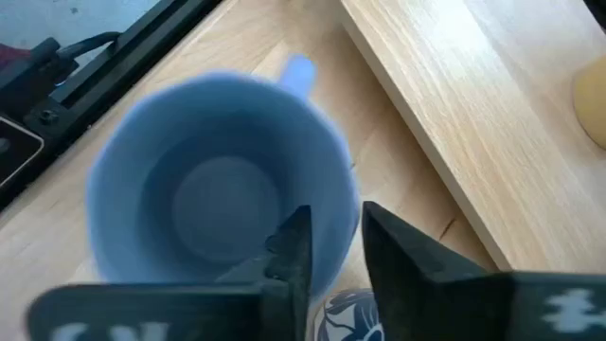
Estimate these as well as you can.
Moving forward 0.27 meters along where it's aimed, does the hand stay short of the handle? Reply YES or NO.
NO.
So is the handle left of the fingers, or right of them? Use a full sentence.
Horizontally, the handle is offset from the gripper to the left.
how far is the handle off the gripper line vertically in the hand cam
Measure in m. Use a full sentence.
Seen from the wrist camera, the handle sits off the gripper axis vertically, at 0.041 meters up.
